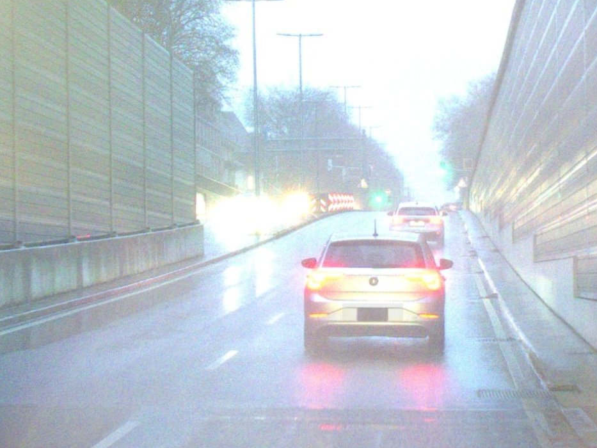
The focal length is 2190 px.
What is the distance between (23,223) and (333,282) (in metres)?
9.65

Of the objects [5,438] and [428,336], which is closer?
[5,438]

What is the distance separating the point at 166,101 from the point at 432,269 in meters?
25.3

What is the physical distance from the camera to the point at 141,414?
18.0 m

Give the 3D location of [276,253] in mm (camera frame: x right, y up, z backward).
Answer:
(-251, -338, -25270)

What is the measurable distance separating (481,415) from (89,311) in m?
16.8

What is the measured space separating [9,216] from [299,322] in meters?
8.62

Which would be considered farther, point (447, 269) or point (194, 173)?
point (194, 173)

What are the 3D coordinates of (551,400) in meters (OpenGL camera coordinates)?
(2.28, -1.58, -19.62)

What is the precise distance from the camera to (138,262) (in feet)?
145

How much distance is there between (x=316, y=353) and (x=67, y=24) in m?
14.1

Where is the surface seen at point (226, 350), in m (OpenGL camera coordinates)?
(-0.83, -1.46, -25.43)

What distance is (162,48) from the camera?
49862 millimetres

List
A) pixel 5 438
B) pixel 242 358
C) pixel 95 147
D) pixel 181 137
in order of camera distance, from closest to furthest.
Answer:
pixel 5 438
pixel 242 358
pixel 95 147
pixel 181 137

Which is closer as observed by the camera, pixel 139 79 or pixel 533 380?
pixel 533 380

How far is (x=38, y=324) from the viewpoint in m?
30.2

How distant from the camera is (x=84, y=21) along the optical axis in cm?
3958

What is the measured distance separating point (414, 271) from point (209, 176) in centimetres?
3399

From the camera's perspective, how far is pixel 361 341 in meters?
25.3

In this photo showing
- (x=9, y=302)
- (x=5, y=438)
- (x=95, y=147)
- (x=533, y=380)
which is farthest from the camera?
(x=95, y=147)

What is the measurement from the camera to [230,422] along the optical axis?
1721 cm

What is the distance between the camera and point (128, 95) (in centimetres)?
4475

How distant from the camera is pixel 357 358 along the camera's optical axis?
82.5ft
